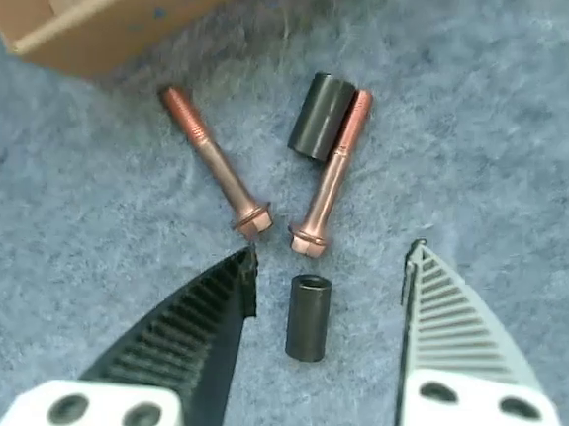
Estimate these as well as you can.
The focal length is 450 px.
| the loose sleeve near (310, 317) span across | 17 millimetres. |
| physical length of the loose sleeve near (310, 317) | 37 millimetres. |
